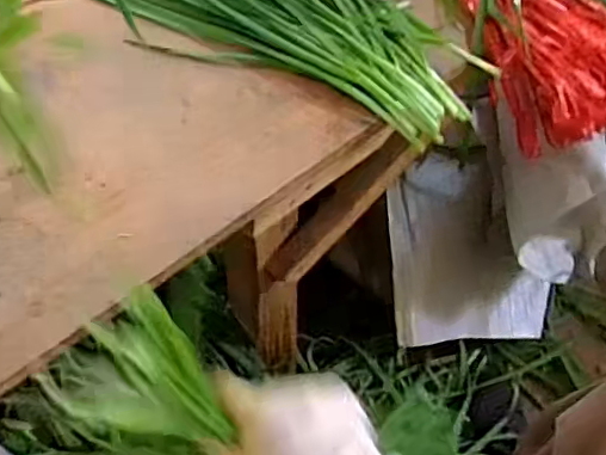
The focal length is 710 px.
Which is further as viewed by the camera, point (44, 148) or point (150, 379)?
point (44, 148)

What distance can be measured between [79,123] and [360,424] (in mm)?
283

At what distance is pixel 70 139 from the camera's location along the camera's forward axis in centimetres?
50.4

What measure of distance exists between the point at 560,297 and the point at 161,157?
63.3 cm

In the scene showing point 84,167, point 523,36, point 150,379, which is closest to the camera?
point 150,379

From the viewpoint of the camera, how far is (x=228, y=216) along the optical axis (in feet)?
1.556

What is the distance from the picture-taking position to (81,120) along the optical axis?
514 mm

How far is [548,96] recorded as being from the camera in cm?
53.6

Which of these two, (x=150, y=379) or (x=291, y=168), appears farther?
(x=291, y=168)

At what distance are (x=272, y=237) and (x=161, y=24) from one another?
19.4cm

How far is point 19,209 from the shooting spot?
47.5cm

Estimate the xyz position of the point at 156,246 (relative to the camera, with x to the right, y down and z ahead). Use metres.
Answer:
(-0.092, 0.011, 0.463)

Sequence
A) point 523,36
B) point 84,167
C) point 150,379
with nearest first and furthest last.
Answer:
point 150,379 < point 84,167 < point 523,36

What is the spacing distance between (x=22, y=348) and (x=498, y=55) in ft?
1.302

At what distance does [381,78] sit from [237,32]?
12.8 centimetres

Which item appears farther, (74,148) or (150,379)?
(74,148)

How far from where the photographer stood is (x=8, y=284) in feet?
1.444

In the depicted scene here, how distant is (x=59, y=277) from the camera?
17.51 inches

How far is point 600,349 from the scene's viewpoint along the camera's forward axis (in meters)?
0.887

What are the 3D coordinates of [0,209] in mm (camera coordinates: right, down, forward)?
(-194, -12, 474)

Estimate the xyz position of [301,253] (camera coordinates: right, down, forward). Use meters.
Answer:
(-0.001, 0.021, 0.589)

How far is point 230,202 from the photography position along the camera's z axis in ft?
1.583

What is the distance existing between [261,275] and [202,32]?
202 millimetres
